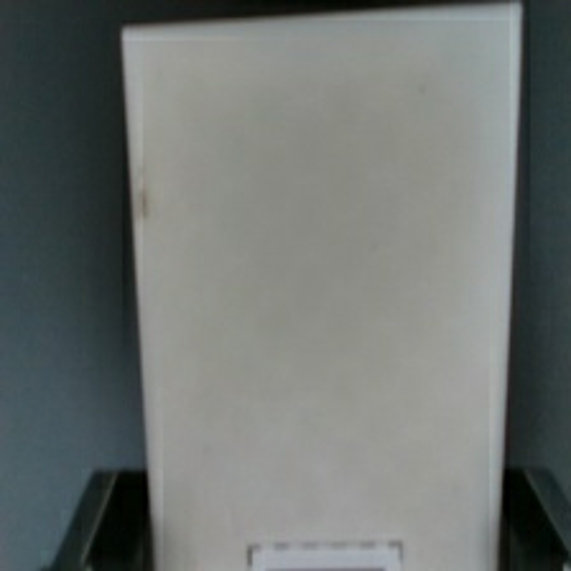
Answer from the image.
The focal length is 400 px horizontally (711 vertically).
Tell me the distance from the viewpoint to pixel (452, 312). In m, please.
That's 0.067m.
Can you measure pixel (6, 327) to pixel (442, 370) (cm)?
That's roughly 9.9cm.
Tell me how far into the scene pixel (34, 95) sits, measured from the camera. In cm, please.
The camera is 9.2cm from pixel (34, 95).
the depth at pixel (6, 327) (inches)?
3.9in.
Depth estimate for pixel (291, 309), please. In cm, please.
Its depth is about 6.7cm.
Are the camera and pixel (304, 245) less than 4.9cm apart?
no
